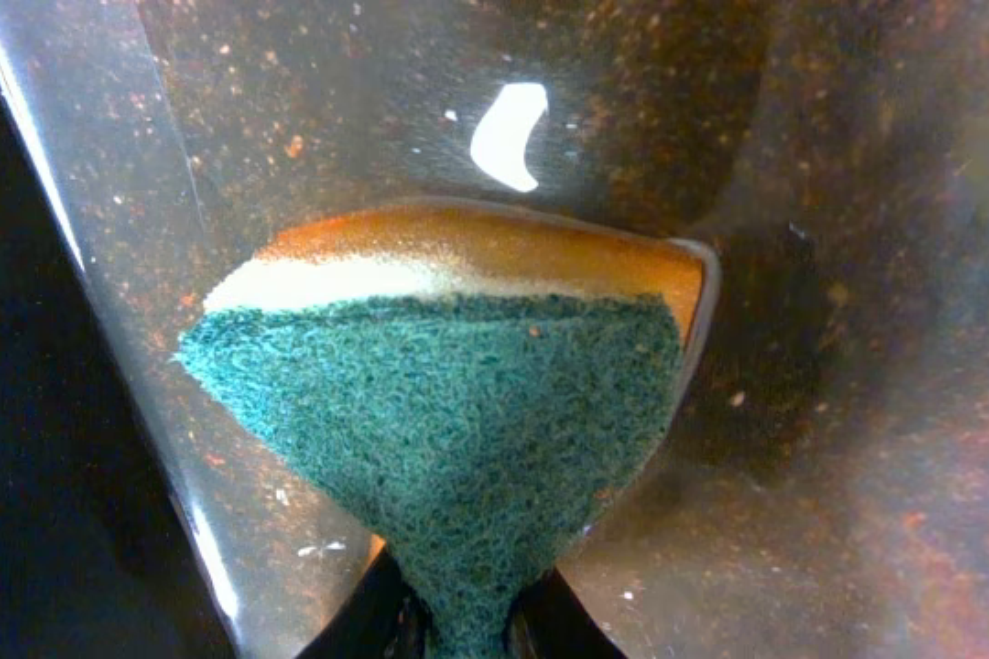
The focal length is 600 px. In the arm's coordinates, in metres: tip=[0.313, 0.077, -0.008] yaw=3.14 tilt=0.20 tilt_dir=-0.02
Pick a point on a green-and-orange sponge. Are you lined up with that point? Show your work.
Green-and-orange sponge: at (451, 403)
Where the gripper would land: (464, 532)
Gap right in the picture ≈ 0.003 m
Gap up in the picture ≈ 0.036 m
Picture right, in the arm's axes = (cos(yaw), sin(yaw)) = (cos(3.14), sin(3.14)) = (-1.000, 0.002)
Picture up, in the arm's axes = (-sin(yaw), cos(yaw)) = (-0.002, -1.000)
Move = gap right × picture right + gap up × picture up = 0.003 × (-1.000, 0.002) + 0.036 × (-0.002, -1.000) = (-0.003, -0.036) m
Target = tip + move = (0.313, 0.077) + (-0.003, -0.036) = (0.310, 0.041) m
Distance to move = √((-0.003)² + (-0.036)²) = 0.036 m
Lined up (within 0.02 m)? 0.036 ≥ 0.02, so no
